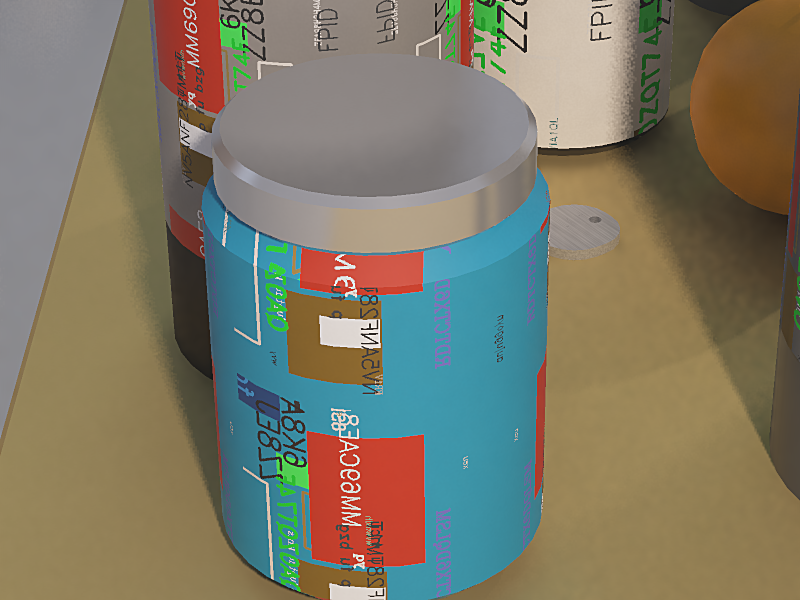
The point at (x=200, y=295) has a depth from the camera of 0.63 m.
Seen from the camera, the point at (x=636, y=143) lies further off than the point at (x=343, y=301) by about 0.26 m.
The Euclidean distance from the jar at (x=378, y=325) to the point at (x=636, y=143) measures 0.27 m.
